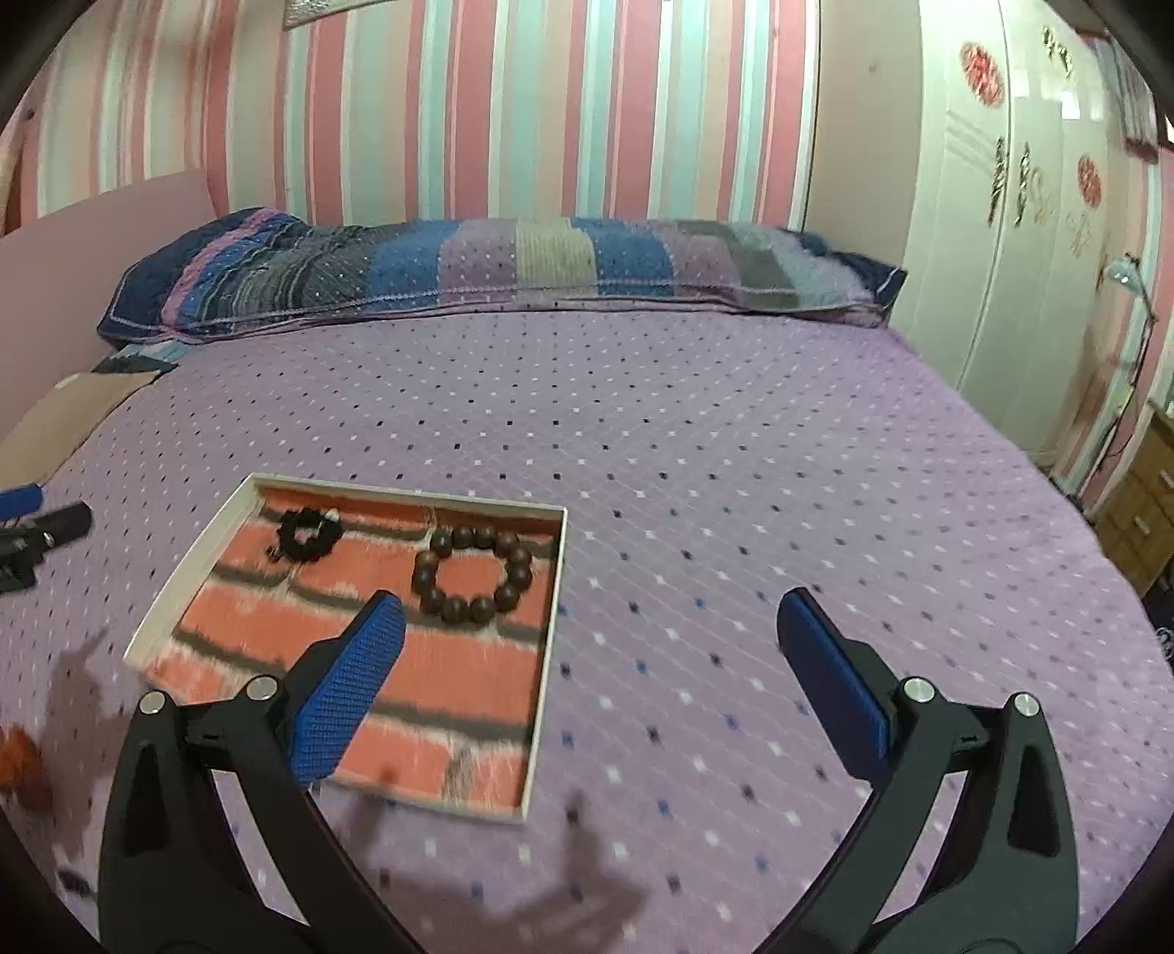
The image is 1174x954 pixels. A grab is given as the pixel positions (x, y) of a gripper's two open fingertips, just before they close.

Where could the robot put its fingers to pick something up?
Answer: [[514, 716], [566, 750]]

